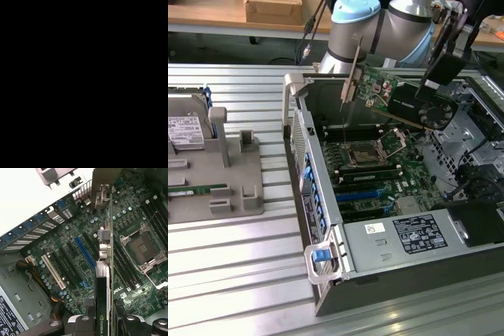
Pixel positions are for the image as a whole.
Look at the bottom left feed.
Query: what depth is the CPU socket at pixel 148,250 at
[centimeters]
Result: I'd say 40.5 centimeters.
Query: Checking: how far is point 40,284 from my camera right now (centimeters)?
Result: Looks like 41.1 centimeters.
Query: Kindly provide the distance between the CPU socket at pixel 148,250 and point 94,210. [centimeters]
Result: Roughly 15.1 centimeters in a straight line.
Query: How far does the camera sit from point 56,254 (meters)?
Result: Depth: 0.414 meters.
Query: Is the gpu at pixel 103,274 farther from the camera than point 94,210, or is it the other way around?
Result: I'd go with point 94,210.
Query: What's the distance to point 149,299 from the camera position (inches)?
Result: Roughly 16.2 inches.
